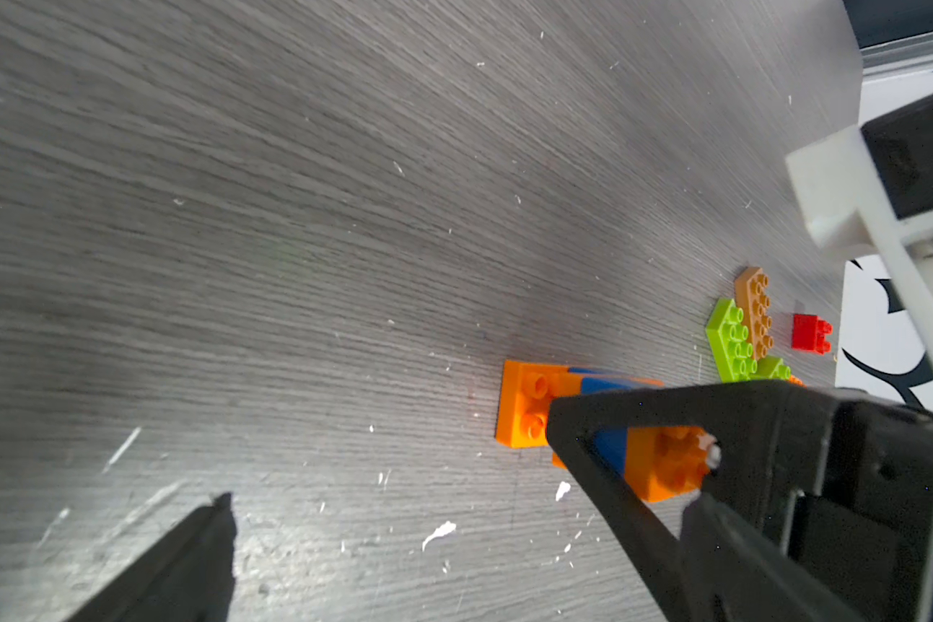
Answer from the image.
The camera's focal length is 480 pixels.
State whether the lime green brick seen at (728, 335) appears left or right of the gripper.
right
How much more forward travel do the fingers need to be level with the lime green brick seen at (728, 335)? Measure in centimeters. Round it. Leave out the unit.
22
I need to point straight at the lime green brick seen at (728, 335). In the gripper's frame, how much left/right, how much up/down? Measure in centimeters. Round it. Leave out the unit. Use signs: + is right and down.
(20, 11)
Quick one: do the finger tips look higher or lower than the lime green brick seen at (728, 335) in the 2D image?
lower
